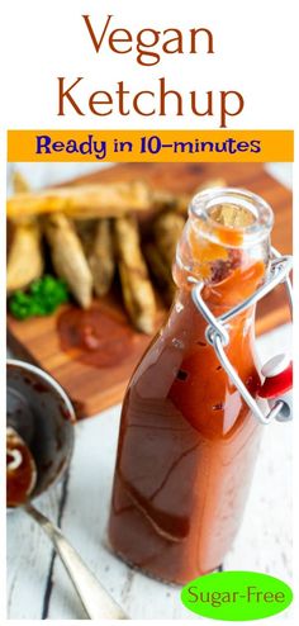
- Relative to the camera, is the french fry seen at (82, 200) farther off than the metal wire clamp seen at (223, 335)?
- Yes
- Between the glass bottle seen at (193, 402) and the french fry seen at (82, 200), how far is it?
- 26.5 cm
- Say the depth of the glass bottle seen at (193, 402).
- 72.3 cm
